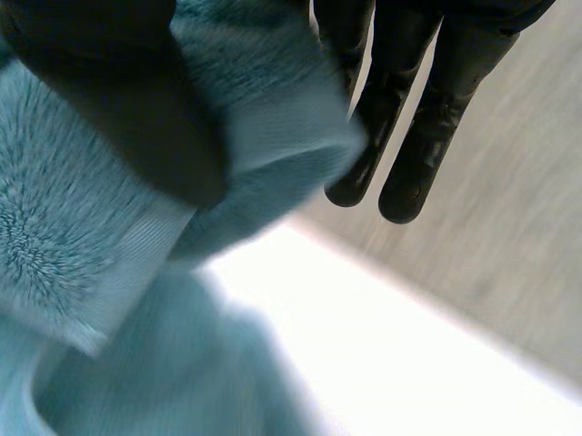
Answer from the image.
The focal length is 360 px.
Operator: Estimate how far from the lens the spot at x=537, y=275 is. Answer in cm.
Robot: 55.9 centimetres
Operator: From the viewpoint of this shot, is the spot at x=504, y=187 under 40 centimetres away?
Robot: no
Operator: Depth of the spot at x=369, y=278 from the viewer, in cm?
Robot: 60.1 centimetres
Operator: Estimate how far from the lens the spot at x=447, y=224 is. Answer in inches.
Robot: 24.8 inches
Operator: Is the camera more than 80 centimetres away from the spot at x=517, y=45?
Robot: no
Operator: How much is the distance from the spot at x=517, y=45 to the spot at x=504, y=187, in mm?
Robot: 222 millimetres
